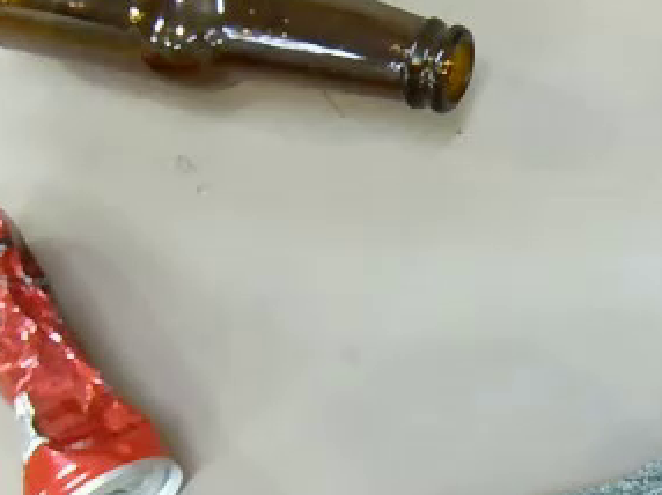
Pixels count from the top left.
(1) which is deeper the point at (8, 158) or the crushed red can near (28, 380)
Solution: The point at (8, 158).
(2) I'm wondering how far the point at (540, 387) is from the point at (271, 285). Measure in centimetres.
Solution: 9.2cm.
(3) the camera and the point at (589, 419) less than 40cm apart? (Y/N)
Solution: Y.
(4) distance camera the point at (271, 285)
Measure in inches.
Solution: 10.6in.
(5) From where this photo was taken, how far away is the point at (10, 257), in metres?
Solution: 0.272m.
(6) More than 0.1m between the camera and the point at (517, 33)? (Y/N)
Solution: Y.
